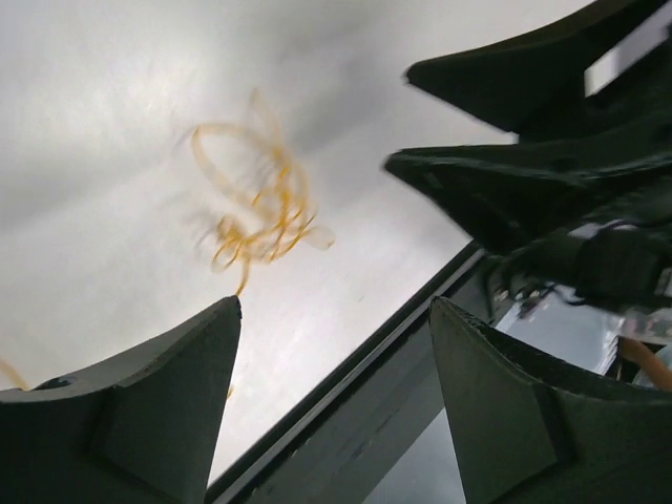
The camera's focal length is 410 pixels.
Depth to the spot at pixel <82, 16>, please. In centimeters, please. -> Maybe 18.0 centimeters.
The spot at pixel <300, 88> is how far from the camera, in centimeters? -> That's 25.9 centimeters.
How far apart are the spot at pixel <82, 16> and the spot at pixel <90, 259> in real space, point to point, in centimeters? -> Roughly 11.2 centimeters.
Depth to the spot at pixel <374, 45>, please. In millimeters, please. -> I'd say 287 millimeters.
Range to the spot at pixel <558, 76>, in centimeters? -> Estimated at 21.2 centimeters.
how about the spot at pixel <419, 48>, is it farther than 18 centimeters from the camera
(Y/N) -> Y
